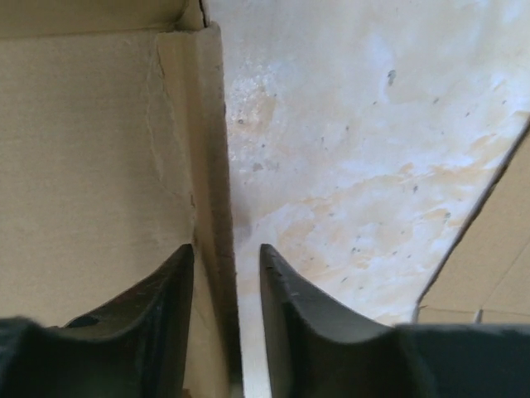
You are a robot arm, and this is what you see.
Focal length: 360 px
How far apart sideways are the gripper tips and the cardboard at (56, 167), and in what direction, in cm?
Answer: Left by 6.1 centimeters.
Ignoring left-right and up-down, how far ahead of the fingers along the gripper's pointing direction is the cardboard at (56, 167), in cm?
Answer: About 1.3 centimeters.
